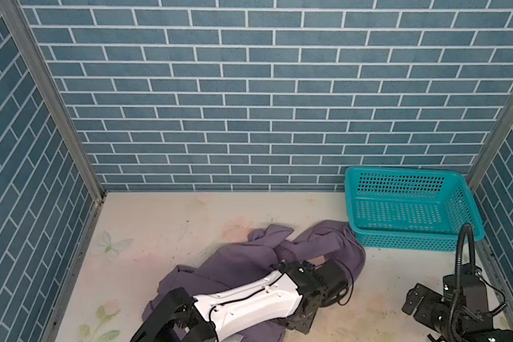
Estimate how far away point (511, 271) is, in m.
1.058
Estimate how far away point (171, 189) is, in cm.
126.1
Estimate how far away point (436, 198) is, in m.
1.204
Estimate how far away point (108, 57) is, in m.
0.932
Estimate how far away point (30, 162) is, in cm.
92.1
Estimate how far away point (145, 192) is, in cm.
126.0
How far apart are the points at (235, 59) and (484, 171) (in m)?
0.813
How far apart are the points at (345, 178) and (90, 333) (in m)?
0.798
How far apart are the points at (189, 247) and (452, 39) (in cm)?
84.5
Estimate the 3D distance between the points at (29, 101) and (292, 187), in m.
0.747
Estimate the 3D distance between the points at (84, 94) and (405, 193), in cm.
95.2
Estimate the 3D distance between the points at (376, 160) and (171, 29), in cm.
67.4
